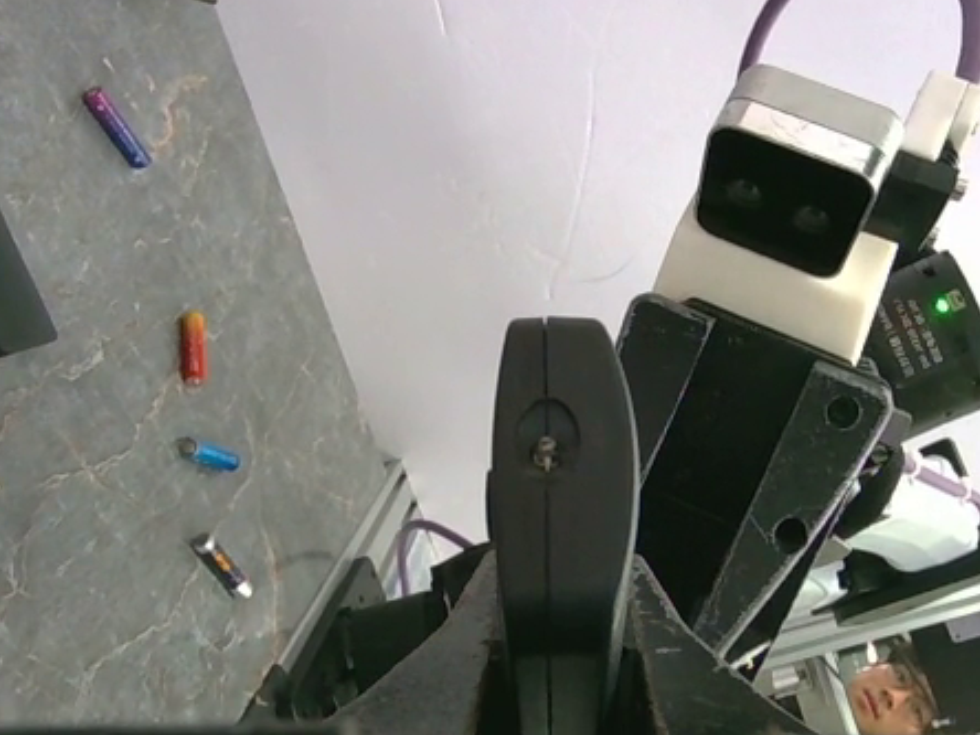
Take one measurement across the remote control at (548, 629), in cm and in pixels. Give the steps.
Real span ~ 1.2 cm
Edge pixels: (504, 629), (623, 629)
Span in the image = 623 - 504 = 119 px
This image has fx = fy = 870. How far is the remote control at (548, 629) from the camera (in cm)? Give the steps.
Distance from the camera = focal length * real span / span in the image = 870 * 1.2 / 119 = 8.8 cm
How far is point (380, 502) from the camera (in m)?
0.73
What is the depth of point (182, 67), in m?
0.57
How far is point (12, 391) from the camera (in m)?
0.32
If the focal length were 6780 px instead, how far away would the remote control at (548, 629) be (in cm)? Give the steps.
Distance from the camera = focal length * real span / span in the image = 6780 * 1.2 / 119 = 68.4 cm
